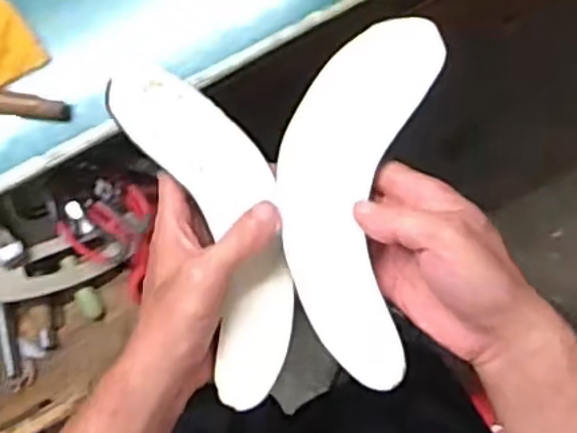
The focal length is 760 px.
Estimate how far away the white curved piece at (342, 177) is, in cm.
45.2
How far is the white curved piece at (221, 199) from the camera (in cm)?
48.0
